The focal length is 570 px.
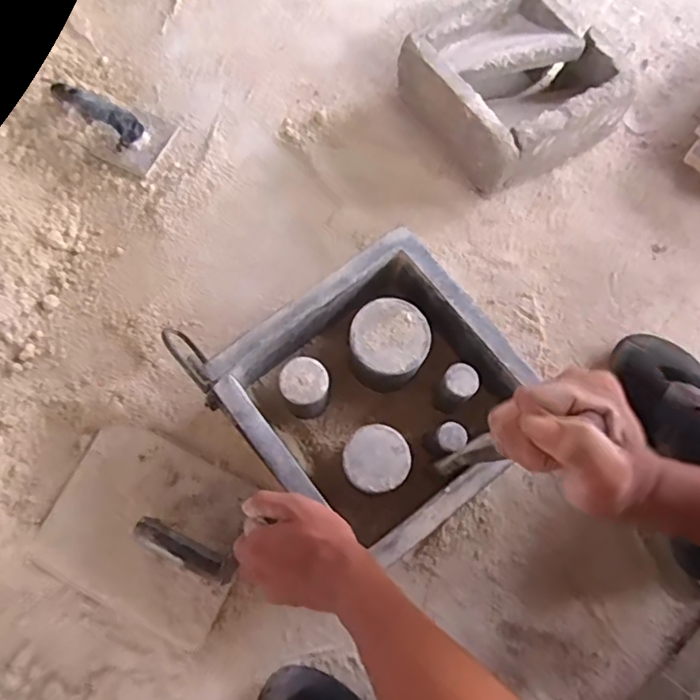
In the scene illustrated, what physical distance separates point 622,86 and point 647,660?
2.006ft

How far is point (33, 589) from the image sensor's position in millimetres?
572

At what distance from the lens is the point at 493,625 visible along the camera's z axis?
1.878ft

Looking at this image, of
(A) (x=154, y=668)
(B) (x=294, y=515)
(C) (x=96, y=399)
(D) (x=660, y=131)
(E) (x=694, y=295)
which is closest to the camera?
(B) (x=294, y=515)

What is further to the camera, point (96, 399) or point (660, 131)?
point (660, 131)

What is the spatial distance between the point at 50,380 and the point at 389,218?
433mm

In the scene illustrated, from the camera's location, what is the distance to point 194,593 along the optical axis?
579mm

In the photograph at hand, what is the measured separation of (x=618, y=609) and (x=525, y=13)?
0.691 m

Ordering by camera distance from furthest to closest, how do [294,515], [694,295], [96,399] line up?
[694,295] > [96,399] > [294,515]

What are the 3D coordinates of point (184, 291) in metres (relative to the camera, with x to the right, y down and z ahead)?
(-0.193, -0.068, 0.670)

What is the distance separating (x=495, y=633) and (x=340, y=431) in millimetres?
254

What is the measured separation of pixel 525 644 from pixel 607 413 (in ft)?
1.194

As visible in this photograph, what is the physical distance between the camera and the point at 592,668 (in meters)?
0.560

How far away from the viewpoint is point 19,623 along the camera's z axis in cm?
56.5

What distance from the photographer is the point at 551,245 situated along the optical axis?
698 millimetres

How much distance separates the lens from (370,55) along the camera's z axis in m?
0.763

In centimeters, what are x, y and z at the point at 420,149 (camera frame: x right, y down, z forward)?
(8.9, -25.2, 71.7)

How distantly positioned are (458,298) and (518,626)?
0.333 m

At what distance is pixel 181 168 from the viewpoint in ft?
2.364

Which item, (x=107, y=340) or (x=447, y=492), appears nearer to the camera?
(x=447, y=492)

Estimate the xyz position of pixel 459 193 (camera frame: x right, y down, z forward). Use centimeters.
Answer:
(13.6, -19.4, 70.9)

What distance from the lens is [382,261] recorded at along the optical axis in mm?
552

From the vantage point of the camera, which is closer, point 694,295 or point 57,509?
point 57,509
